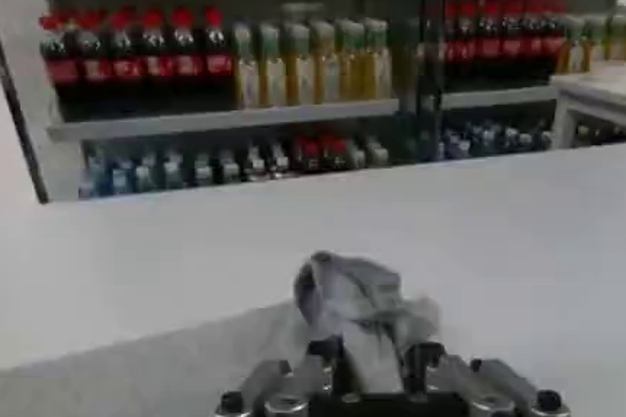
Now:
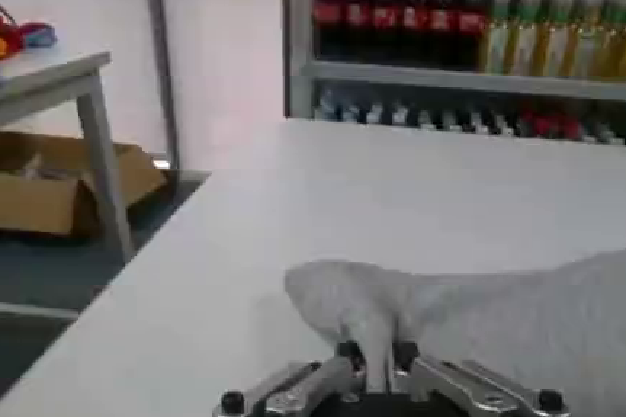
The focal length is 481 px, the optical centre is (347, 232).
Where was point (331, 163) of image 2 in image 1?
out of view
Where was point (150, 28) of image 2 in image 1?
out of view
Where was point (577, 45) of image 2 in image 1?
[324, 72]
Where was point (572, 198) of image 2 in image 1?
[236, 247]
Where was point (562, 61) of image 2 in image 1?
[314, 88]
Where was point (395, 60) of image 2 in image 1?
[152, 110]
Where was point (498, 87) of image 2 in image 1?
[264, 121]
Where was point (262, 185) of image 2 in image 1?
out of view
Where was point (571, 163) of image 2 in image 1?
[255, 205]
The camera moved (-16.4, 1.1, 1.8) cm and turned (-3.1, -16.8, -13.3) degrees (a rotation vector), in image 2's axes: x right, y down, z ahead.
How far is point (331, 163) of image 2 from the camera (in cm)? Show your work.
Same point in image 1: out of view, so can't triangulate
Estimated depth ≈ 45.4 cm
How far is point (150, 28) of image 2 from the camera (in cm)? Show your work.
Same point in image 1: out of view, so can't triangulate
Estimated depth ≈ 188.0 cm
